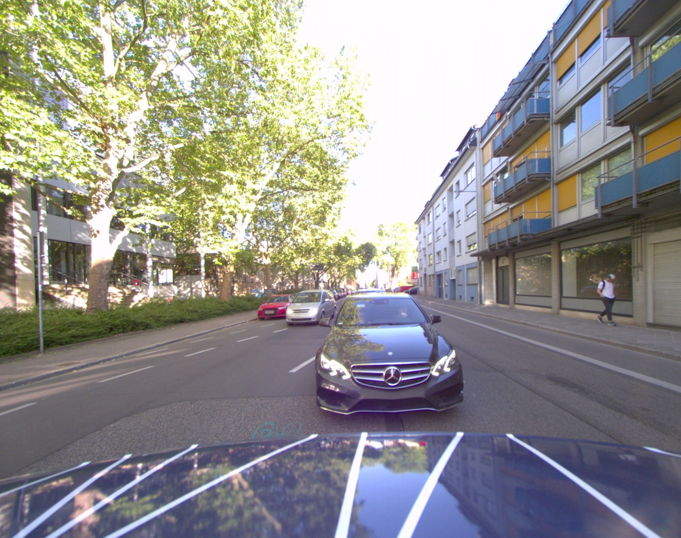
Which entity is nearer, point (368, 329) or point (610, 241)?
point (368, 329)

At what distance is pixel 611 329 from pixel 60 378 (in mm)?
15229

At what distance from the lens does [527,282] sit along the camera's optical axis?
51.8 feet

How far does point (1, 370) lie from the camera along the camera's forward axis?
709 centimetres

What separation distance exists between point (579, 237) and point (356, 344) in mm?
11996

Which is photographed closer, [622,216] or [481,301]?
[622,216]

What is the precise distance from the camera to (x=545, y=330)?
936 centimetres

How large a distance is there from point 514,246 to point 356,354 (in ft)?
46.5

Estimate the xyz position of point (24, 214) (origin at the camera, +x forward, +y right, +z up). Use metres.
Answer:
(15.66, -15.37, 2.54)

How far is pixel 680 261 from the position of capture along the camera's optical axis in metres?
7.11

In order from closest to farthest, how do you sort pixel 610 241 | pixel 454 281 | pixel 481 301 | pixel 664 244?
pixel 664 244 < pixel 610 241 < pixel 481 301 < pixel 454 281

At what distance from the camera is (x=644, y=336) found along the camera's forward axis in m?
7.28

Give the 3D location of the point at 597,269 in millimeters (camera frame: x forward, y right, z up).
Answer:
(15418, 15242, -49)

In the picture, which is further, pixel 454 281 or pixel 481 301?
pixel 454 281

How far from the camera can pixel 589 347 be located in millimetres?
6972

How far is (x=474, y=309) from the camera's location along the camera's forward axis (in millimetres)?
18202

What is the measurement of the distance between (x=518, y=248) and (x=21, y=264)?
25.4m

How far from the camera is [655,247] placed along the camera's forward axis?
7.81 meters

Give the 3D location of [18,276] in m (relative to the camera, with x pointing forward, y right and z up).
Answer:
(15.04, -15.29, -0.45)

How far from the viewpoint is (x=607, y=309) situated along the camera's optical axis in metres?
8.71

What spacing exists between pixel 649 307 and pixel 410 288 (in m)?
50.4

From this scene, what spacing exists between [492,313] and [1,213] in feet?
80.9

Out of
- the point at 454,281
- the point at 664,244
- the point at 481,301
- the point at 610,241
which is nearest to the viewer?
the point at 664,244
